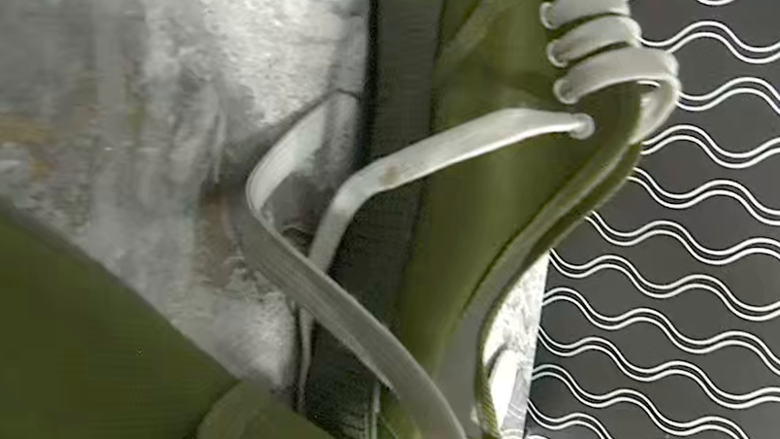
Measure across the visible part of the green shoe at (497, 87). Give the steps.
True span: about 9.5 cm
Edge pixels: (374, 62), (661, 122)
Span in pixels = sqrt((661 - 374)^2 + (122 - 62)^2) = 293 px
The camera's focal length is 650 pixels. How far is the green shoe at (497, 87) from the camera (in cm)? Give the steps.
Depth = focal length * true span / span in pixels = 650 * 9.5 / 293 = 21.1 cm
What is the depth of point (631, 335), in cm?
66.2
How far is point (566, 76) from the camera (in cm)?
20.2
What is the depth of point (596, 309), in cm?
67.3
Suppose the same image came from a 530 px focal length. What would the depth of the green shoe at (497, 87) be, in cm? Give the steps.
Depth = focal length * true span / span in pixels = 530 * 9.5 / 293 = 17.2 cm
